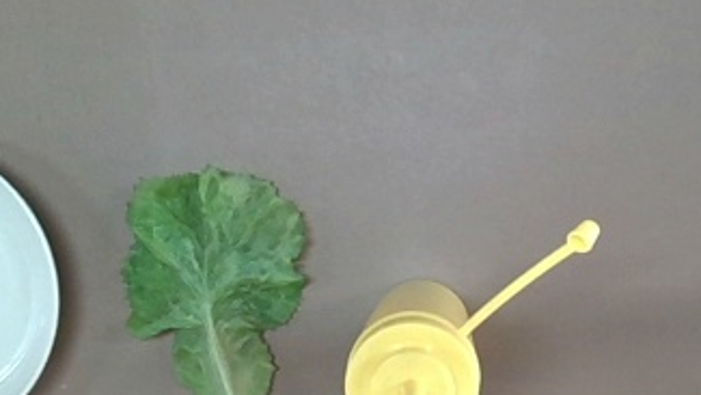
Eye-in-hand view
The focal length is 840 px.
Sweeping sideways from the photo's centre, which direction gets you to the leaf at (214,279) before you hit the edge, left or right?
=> Left.
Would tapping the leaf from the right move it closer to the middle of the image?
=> No.
